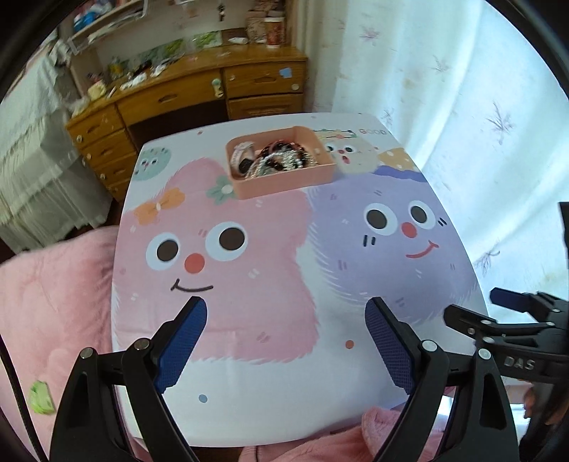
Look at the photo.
1. Say whether the pink tray near (285, 180) is located less than 200 millimetres from the camera that shot this.
nope
2. Say whether point (189, 340) is located less than 50 millimetres from the camera that shot this.
nope
3. Say whether point (325, 383) is located less than 100 millimetres from the camera that shot this.
nope
4. Say whether point (435, 244) is located less than 800 millimetres from the camera that shot this.
yep
5. Say whether point (237, 260) is located less than 200 millimetres from the camera that shot this.
nope
6. Say whether point (134, 252) is located less than 180 millimetres from the camera that shot this.
nope
7. Guess how far point (325, 145) is from the lens. (in millimetres)
about 450 millimetres
8. What's the camera depth reading for point (283, 361) (millimetres)?
about 256 millimetres
